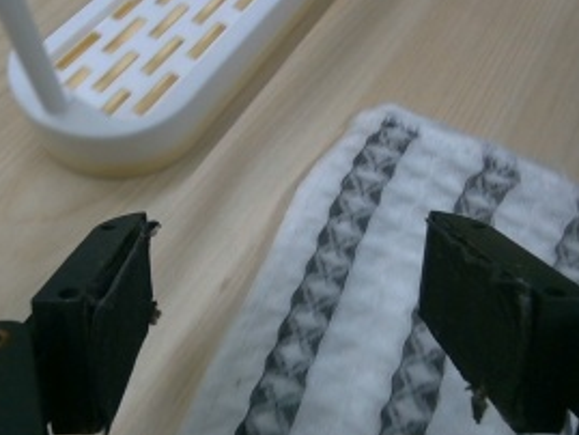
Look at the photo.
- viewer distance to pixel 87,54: 16.3 centimetres
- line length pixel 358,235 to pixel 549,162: 8.6 centimetres
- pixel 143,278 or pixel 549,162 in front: pixel 143,278
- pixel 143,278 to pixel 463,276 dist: 6.0 centimetres
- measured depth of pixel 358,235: 15.1 centimetres
